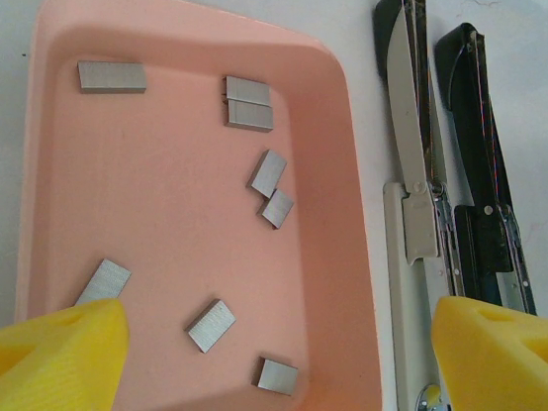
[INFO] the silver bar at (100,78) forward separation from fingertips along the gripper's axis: 96 millimeters
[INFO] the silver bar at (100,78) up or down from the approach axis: up
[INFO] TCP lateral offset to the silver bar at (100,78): 76 millimeters left
